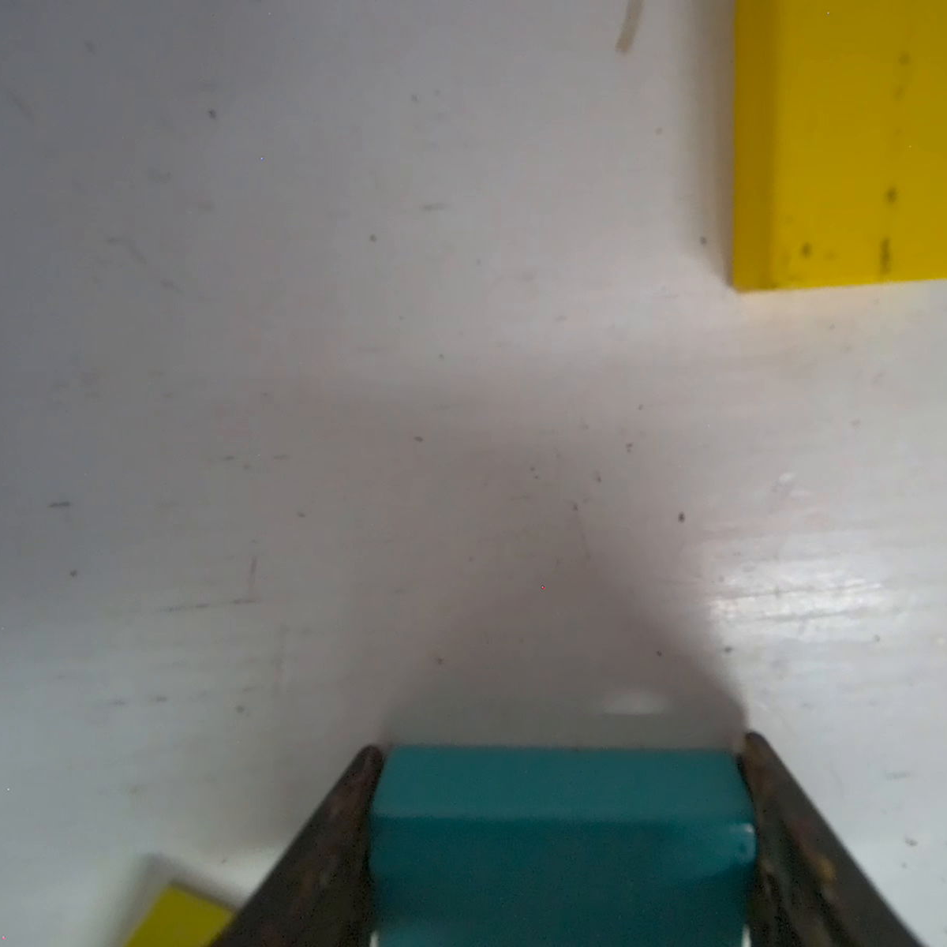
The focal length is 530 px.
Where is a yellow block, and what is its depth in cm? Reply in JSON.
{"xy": [875, 87], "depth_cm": 5.7}
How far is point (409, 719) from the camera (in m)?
0.089
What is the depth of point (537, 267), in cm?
7.3
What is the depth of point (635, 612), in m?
0.084
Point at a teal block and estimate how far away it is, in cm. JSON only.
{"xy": [528, 846], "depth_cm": 7.7}
